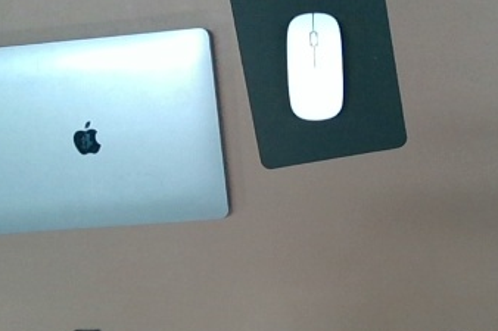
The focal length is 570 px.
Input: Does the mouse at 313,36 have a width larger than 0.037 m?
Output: Yes.
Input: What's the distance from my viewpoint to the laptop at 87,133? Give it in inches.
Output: ~25.1 in.
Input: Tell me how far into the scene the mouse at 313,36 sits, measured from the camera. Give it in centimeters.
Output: ~60.1 cm.
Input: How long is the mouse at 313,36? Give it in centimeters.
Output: ~11.5 cm.
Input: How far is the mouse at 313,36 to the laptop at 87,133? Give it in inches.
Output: ~10.8 in.
